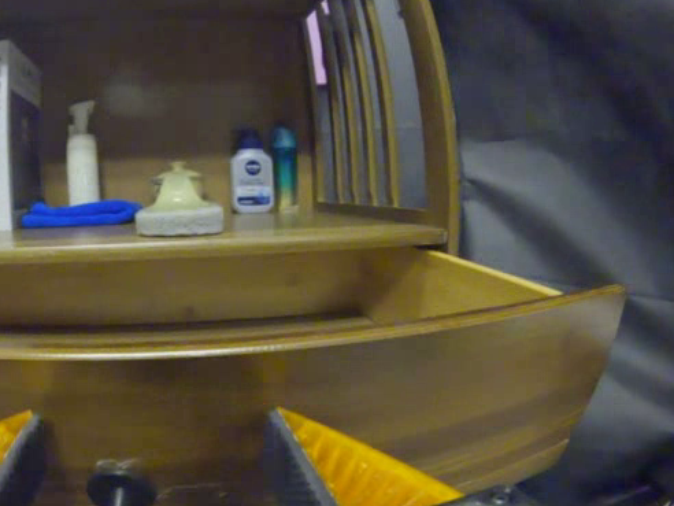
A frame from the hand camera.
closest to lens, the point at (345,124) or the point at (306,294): The point at (306,294)
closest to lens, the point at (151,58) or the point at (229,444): The point at (229,444)
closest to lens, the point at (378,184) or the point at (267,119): The point at (378,184)
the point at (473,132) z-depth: 0.979 m
